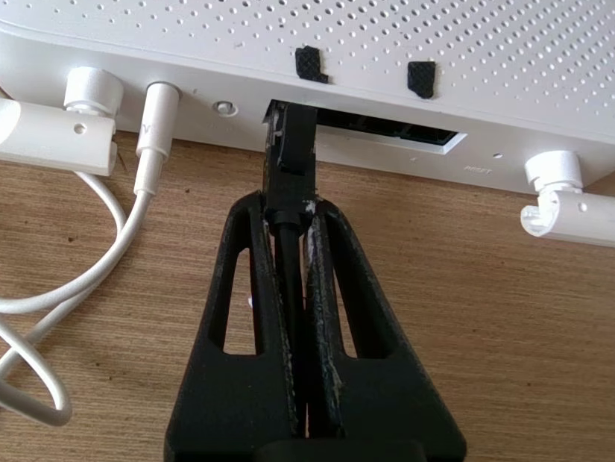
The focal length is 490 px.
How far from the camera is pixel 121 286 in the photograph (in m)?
0.12

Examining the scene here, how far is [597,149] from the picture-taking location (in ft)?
0.43

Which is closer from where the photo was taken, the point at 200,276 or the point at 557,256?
the point at 200,276

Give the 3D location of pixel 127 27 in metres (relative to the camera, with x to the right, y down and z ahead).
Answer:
(-0.038, -0.043, 0.098)

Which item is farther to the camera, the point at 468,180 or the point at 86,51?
the point at 468,180

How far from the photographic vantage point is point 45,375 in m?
0.10

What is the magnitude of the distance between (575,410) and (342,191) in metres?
0.09

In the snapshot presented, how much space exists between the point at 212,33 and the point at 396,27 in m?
0.05

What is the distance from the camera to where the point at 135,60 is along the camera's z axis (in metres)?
0.10

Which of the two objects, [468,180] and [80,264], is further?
[468,180]

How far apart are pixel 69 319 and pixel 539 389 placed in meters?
0.13

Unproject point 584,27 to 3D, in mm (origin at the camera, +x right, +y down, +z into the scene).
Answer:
(73, -54, 137)

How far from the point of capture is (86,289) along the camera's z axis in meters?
0.11

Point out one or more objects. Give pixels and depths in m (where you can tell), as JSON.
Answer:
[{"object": "desk", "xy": [511, 342], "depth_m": 0.144}, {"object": "ethernet cable", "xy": [288, 156]}, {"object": "router", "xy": [332, 23], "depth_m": 0.114}]

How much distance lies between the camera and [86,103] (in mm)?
99

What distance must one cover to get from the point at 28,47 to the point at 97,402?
80 mm

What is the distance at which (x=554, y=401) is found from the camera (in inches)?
5.57

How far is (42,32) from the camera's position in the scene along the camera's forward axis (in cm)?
9.3
